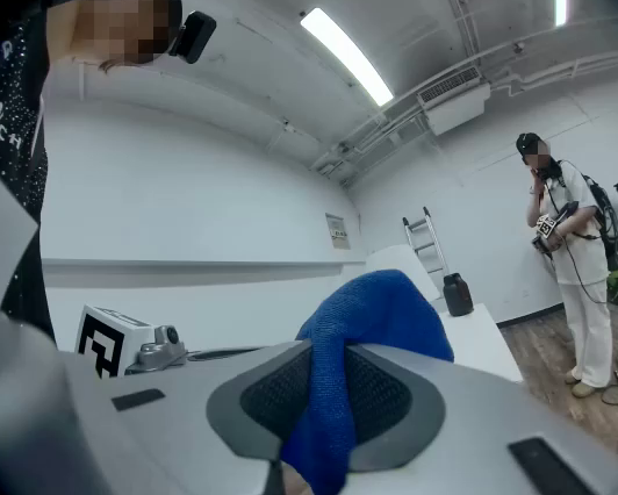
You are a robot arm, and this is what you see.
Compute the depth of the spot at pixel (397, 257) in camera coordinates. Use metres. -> 0.43
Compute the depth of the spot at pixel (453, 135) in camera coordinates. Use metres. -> 1.92
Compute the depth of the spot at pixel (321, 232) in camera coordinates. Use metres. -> 2.39
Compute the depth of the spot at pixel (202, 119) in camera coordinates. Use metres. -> 1.74
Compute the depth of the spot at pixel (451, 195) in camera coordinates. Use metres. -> 2.00
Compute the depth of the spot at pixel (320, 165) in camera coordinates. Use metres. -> 2.81
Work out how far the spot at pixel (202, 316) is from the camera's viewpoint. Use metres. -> 1.31
